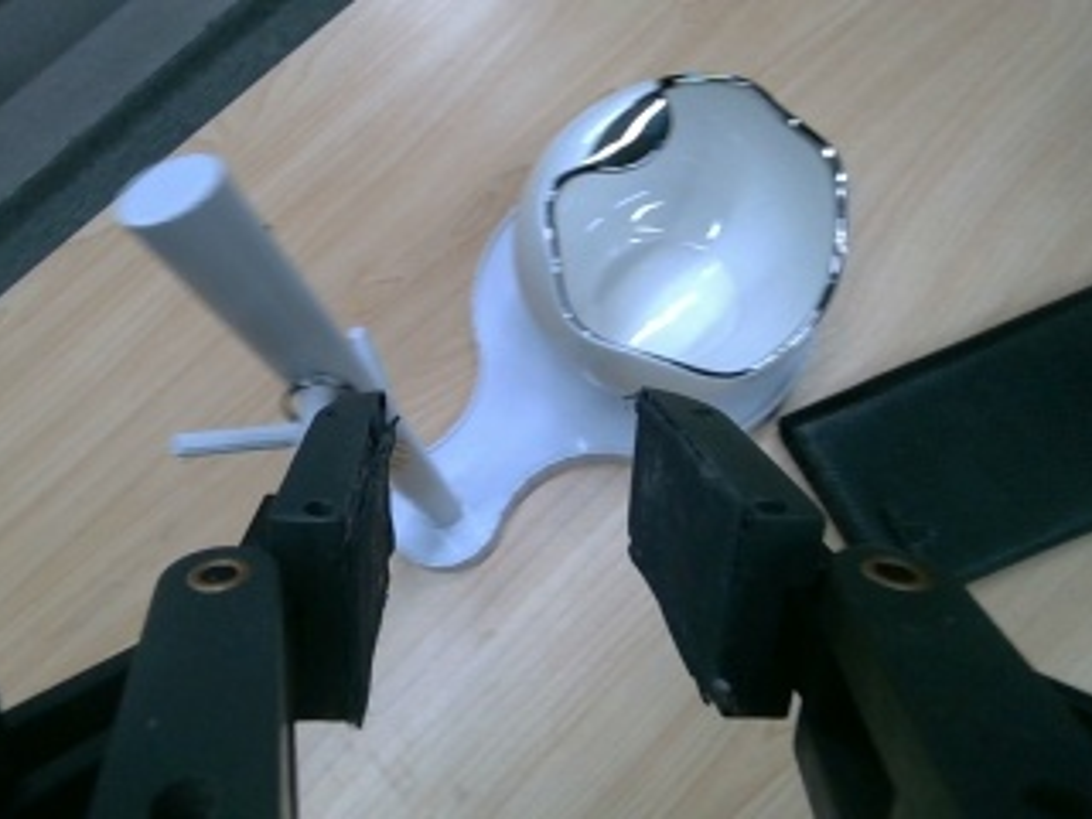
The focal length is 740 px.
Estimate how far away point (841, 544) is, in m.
0.320
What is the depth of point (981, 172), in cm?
37.5
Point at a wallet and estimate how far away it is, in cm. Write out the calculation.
Pixel: (981, 452)
Opposite edges: (967, 339), (1053, 543)
Span in pixels = sqrt((1053 - 967)**2 + (543 - 339)**2) = 221 px
Real span ~ 9.3 cm
Distance from the camera = focal length * real span / span in pixels = 740 * 9.3 / 221 = 31.1 cm
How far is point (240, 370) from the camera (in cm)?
41.4
